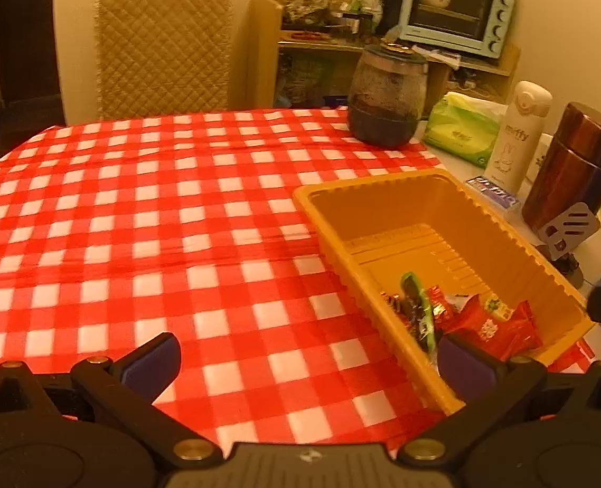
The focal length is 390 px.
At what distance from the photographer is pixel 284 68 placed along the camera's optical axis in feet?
4.455

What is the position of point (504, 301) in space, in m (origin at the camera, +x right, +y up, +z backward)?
(0.225, -0.064, -0.392)

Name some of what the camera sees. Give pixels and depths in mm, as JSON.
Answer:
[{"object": "yellow plastic tray", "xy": [315, 203], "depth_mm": 401}, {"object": "red-checked tablecloth", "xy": [109, 235], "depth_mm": 408}]

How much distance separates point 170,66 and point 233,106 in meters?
0.341

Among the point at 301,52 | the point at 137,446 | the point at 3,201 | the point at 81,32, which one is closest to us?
the point at 137,446

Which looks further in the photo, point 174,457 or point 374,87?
point 374,87

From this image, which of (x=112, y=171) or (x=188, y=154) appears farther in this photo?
(x=188, y=154)

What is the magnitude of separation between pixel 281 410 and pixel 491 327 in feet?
0.612

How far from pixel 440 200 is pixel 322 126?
11.40 inches

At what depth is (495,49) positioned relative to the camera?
1201 mm

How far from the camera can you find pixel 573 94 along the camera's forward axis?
969 mm

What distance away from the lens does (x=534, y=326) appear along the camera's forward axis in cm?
33.8

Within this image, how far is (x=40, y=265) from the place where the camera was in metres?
0.357

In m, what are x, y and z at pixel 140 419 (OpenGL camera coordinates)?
(-0.032, -0.035, -0.069)

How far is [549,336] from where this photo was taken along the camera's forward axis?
1.118 ft

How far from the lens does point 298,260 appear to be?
0.413 m

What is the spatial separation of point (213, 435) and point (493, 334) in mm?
241

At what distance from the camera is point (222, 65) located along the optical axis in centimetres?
113.0
